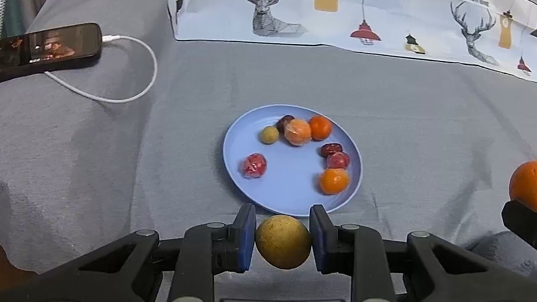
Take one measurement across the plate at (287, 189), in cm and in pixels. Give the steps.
Physical size ≈ 20.0 cm
Edges: (223, 148), (362, 173)
Size in the image = √((362 - 223)² + (173 - 148)²) = 141 px
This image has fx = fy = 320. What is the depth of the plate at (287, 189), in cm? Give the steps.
Distance = focal length × physical size / size in the image = 320 × 20.0 / 141 = 45.4 cm
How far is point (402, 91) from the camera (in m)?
0.631
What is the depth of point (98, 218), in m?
0.264
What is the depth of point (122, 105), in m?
0.354
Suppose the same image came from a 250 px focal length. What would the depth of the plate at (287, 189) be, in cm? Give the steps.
Distance = focal length × physical size / size in the image = 250 × 20.0 / 141 = 35.5 cm
